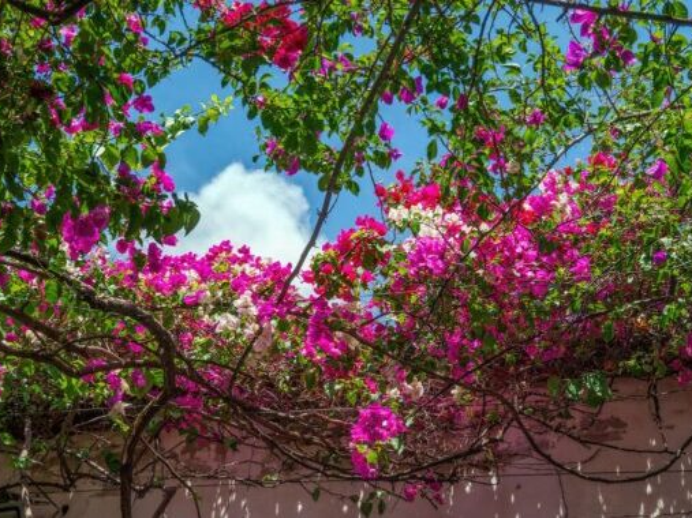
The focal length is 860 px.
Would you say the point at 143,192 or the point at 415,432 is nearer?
the point at 143,192

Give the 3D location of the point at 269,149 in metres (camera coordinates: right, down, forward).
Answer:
(-0.29, -0.42, 3.26)

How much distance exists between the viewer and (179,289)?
358 centimetres

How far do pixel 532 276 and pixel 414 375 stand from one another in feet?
1.97

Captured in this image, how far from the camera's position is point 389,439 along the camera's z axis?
313 centimetres

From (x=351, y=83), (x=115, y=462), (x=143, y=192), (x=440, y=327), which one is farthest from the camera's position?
(x=115, y=462)

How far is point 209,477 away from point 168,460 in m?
0.38

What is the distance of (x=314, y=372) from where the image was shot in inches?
131

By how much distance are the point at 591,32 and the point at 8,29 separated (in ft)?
6.25

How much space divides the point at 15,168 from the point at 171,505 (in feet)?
8.21

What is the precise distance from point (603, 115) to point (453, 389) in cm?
129

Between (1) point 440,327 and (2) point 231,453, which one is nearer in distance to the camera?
(1) point 440,327

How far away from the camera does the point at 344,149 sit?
236 centimetres

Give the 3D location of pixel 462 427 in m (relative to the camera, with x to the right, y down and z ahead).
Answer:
(0.51, 0.74, 3.77)

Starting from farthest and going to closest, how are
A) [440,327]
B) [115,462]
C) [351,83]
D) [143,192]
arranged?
[115,462], [440,327], [351,83], [143,192]

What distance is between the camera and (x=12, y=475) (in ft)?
15.1

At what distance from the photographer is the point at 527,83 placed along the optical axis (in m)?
3.06

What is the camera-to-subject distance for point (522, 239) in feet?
11.0

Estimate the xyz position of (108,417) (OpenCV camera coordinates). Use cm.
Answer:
(-119, 80, 431)

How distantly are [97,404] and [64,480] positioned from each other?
1.52 ft

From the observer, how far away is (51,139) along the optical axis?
237 centimetres

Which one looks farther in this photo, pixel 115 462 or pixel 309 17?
pixel 115 462

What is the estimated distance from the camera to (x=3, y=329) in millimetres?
3130
